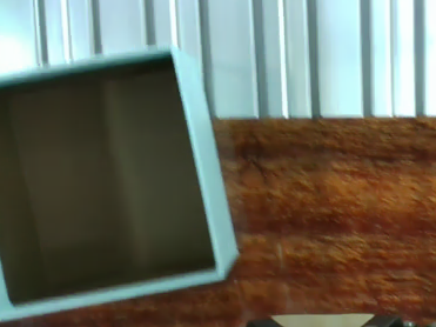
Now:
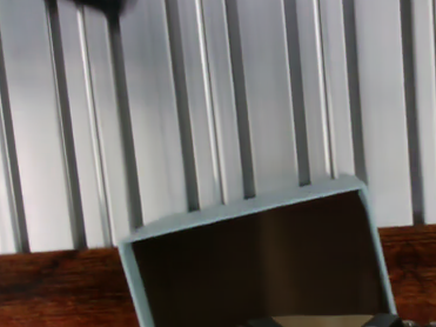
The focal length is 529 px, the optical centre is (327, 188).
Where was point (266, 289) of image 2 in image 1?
[111, 170]
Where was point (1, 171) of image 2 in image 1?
out of view
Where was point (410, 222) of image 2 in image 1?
[255, 115]
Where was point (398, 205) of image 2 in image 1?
[244, 97]
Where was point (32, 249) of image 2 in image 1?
out of view
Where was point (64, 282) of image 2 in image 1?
out of view
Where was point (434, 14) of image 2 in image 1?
out of view
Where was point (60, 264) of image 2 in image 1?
out of view
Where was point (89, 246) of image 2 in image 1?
out of view
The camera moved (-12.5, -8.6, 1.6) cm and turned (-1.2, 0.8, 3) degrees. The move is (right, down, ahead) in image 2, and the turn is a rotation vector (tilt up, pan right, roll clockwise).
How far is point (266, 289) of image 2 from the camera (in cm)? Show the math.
Same point in image 1: (111, 170)
Lens distortion: small
Corrected for the turn = (111, 170) rotated by (1.2, -0.8, -3) degrees = (101, 170)
Parallax in x = 101 - 266 = -165 px
Pixels from centre = 101 - 327 = -226 px
Depth = (focal length * move right - pixels from centre * move ahead) / parallax = (529 * (-12.5) - (-226) * 1.6) / (-165) = (-6612.5 - (-361.6)) / (-165) = -6250.9 / (-165) = 37.9 cm
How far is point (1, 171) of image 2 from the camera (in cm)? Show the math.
Same point in image 1: out of view, so can't triangulate
Estimated depth ~ 36.8 cm
